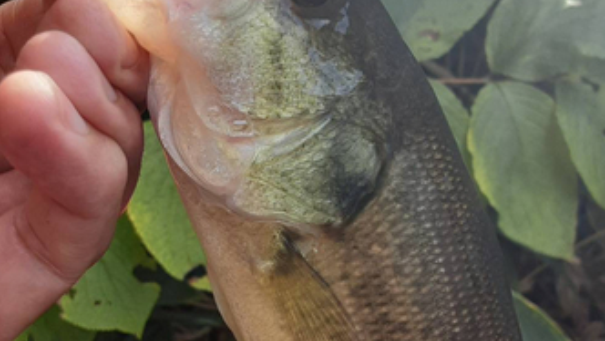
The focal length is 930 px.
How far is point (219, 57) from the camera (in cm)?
21.3
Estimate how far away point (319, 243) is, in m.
0.233
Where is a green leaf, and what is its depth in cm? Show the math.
Location: (525, 166)
Edge pixels: (498, 82), (554, 256)
Size in the image = √((554 − 498)² + (256 − 82)²) = 183 px
Real size ≈ 6.7 cm
Distance = focal length × real size ÷ size in the image = 930 × 6.7 ÷ 183 = 34.0 cm
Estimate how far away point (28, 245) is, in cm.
23.5
